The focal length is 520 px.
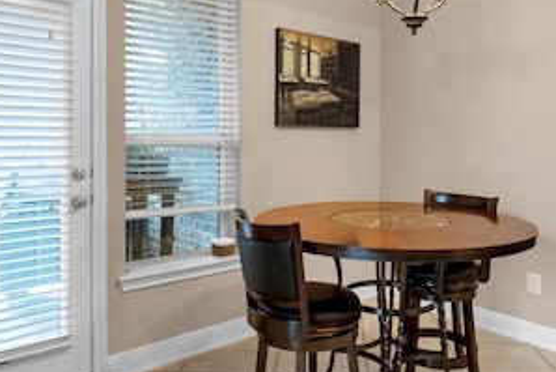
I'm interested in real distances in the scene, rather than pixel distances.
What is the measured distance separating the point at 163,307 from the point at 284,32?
6.07ft

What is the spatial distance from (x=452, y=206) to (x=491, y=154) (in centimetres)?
83

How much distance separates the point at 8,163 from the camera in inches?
92.2

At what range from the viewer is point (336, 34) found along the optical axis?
370cm

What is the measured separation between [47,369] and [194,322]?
0.82 meters

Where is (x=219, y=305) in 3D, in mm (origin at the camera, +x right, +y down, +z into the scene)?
(-352, 715, 3175)

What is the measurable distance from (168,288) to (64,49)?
1.37 m

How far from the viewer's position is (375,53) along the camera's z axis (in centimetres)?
400

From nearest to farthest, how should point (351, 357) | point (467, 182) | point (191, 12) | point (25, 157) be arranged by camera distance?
point (351, 357)
point (25, 157)
point (191, 12)
point (467, 182)

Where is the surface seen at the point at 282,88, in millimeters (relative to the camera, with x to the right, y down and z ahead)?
(33, -637, 3355)

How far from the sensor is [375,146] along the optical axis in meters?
4.04

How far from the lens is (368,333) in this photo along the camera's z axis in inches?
135

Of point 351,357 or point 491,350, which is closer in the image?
point 351,357

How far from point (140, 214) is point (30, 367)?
0.88 m

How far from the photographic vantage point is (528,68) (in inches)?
123

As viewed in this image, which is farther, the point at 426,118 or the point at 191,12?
the point at 426,118

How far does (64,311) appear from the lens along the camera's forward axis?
255 centimetres

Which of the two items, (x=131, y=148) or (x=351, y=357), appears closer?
(x=351, y=357)

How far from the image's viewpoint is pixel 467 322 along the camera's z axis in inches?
93.7

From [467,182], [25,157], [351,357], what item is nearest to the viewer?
[351,357]

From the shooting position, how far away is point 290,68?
339 centimetres

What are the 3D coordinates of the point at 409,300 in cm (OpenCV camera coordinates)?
(61, 52, 240)

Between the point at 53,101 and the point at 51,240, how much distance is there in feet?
2.14
